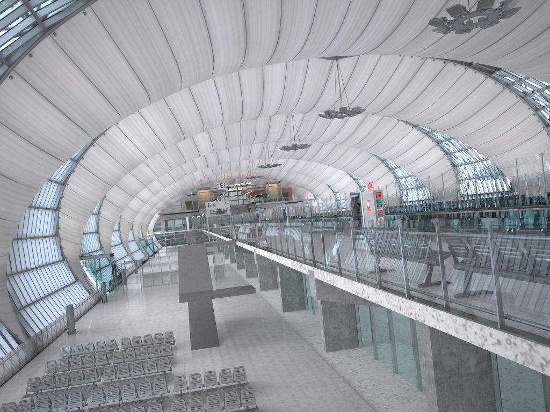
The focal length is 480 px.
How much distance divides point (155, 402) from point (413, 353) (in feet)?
30.5

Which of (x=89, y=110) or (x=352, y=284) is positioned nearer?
(x=352, y=284)

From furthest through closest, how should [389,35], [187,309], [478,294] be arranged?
[187,309] > [389,35] > [478,294]

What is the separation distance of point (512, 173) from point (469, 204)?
2.35 metres

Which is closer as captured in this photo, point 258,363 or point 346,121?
point 258,363

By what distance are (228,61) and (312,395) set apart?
65.4 ft

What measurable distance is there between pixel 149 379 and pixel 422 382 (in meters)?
11.0

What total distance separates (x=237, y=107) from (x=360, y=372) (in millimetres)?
31006

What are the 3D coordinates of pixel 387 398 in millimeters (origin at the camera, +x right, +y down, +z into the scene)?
(3699, 6348, 15659)

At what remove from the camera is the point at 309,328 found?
26.2 meters

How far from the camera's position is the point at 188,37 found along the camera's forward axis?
80.6ft

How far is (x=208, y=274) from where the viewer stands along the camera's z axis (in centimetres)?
2534

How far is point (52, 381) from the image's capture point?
18.7 m

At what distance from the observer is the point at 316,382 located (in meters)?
17.5

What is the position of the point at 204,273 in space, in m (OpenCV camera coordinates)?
(-3.74, 3.62, 25.41)

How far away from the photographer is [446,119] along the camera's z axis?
50.1m

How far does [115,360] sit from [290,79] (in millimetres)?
28995

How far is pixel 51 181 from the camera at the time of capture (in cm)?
3645

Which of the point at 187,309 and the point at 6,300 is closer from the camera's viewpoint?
the point at 6,300

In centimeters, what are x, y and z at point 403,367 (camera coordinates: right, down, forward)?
(464, 585, 1727)

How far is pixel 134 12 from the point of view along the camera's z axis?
21.9 meters

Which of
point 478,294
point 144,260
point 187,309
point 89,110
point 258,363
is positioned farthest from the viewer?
point 144,260

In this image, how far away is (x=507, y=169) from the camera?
13512 millimetres
